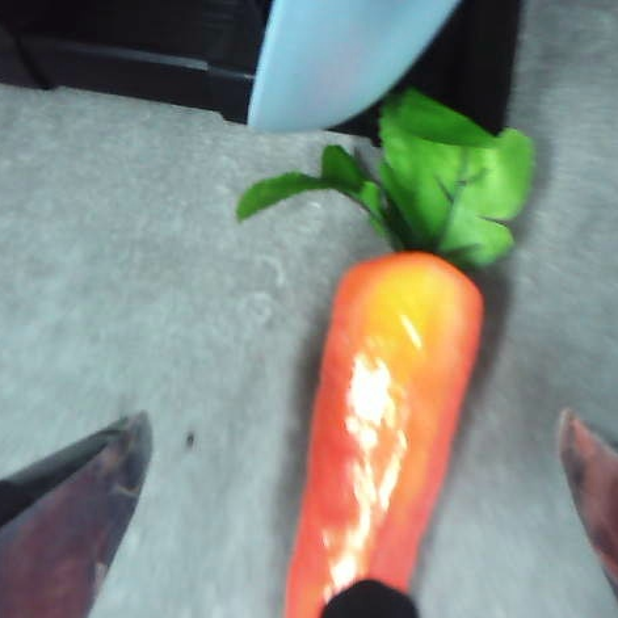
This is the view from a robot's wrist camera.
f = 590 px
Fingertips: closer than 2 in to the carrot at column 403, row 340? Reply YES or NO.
YES.
